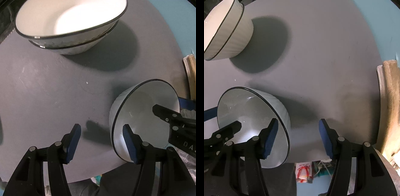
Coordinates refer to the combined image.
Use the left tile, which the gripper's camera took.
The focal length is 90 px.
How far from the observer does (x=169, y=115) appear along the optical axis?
87 millimetres

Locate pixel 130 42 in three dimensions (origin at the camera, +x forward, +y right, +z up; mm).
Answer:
(125, 52, 92)

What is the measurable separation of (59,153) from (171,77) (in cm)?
21.9

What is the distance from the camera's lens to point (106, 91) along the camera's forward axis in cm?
13.0

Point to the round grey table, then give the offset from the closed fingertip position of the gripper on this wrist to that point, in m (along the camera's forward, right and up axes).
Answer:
[44, 90], offset (-0.012, -0.081, 0.051)

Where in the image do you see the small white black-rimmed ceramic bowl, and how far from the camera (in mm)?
(145, 108), 134 mm

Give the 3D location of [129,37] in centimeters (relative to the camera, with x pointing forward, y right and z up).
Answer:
(12.4, 5.1, 10.1)

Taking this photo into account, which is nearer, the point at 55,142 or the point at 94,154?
the point at 55,142

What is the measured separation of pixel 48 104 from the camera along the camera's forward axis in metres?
0.12

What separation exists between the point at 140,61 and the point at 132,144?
0.12 metres

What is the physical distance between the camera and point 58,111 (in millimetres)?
123

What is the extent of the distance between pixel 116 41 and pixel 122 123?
0.13m

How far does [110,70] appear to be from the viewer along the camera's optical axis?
127 millimetres

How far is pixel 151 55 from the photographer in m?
0.13

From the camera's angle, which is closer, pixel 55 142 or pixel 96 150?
pixel 55 142

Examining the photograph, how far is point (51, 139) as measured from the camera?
12.6cm

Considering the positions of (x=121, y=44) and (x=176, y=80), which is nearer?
(x=121, y=44)

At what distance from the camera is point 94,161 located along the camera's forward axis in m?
0.14

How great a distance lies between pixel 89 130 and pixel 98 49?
0.391ft
